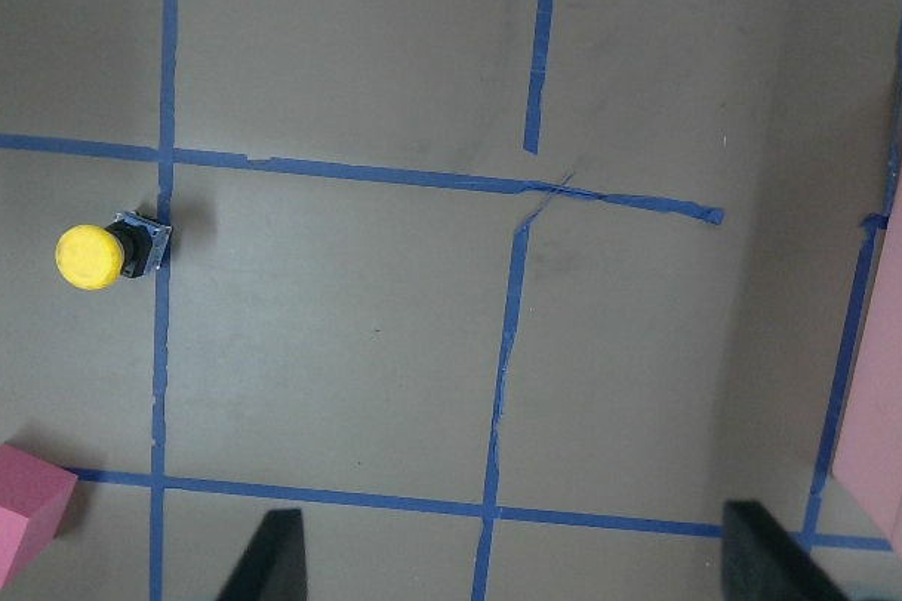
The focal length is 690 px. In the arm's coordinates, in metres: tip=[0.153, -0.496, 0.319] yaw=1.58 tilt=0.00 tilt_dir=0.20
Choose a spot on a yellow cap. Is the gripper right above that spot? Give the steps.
Yellow cap: pixel (91, 256)
Spot straight below the gripper: (478, 306)
Gap right in the picture: about -0.224 m
Gap up in the picture: about 0.048 m
Picture right, in the arm's axes = (cos(yaw), sin(yaw)) = (cos(1.58), sin(1.58)) = (-0.009, 1.000)
Picture up, in the arm's axes = (-sin(yaw), cos(yaw)) = (-1.000, -0.009)
Move = gap right * picture right + gap up * picture up = -0.224 * (-0.009, 1.000) + 0.048 * (-1.000, -0.009) = (-0.046, -0.224) m
Goal = tip + move = (0.153, -0.496) + (-0.046, -0.224) = (0.107, -0.720) m
Length of the move = sqrt((-0.046)^2 + (-0.224)^2) = 0.229 m
Lined up (within 0.02 m)? 0.229 >= 0.02, so no
